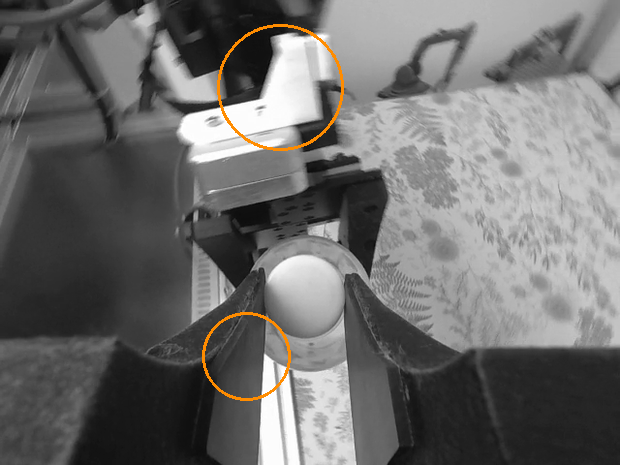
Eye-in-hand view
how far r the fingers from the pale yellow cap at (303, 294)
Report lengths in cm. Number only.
1.5
